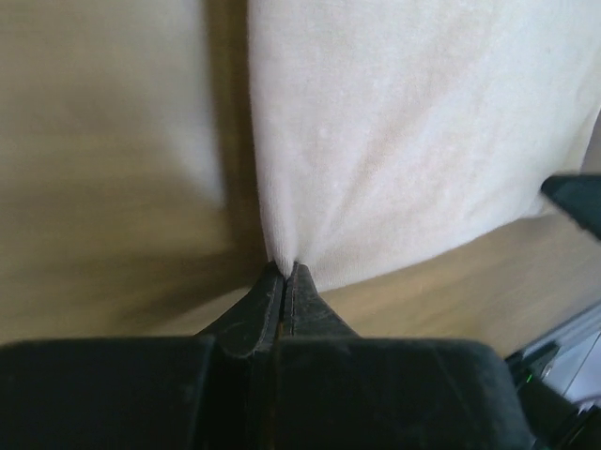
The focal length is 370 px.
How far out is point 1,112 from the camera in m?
0.085

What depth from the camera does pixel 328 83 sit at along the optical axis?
0.120 metres

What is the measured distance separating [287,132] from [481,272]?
207 millimetres

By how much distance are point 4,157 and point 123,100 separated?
31 mm

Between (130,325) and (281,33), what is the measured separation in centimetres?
10.8

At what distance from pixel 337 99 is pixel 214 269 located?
0.075 metres

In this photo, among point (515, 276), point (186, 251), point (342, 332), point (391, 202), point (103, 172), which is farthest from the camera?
point (515, 276)

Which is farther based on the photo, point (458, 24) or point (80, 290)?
point (458, 24)

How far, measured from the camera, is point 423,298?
234mm

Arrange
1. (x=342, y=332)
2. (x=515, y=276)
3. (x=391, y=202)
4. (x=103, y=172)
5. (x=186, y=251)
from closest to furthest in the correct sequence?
(x=342, y=332) < (x=103, y=172) < (x=186, y=251) < (x=391, y=202) < (x=515, y=276)

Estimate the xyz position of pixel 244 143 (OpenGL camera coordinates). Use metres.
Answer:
(-0.019, 0.029, -0.122)

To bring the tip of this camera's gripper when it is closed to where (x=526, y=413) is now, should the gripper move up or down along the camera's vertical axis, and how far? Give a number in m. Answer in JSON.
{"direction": "down", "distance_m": 0.188}

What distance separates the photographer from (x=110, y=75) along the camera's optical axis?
0.306ft

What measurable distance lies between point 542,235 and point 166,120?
1.017ft

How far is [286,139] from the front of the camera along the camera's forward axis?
4.80 inches

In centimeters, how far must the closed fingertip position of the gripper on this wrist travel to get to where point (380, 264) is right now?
5.5

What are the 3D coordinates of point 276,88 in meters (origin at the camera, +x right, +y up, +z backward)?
(-0.008, 0.043, -0.112)

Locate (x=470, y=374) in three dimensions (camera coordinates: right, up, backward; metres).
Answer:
(0.015, -0.013, -0.032)

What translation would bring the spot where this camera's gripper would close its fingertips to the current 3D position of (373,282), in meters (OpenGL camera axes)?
(0.043, -0.012, -0.046)

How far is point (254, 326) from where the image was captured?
0.272 feet

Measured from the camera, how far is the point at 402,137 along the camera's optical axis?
5.86 inches

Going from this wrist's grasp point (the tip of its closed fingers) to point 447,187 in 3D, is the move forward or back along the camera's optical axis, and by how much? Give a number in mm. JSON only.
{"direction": "forward", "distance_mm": 32}

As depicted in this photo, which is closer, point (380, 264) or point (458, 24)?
point (458, 24)

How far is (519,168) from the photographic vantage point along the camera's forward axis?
0.694 feet

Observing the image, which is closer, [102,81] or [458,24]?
[102,81]

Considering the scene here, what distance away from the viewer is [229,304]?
0.148 metres

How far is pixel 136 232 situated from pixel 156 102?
40mm
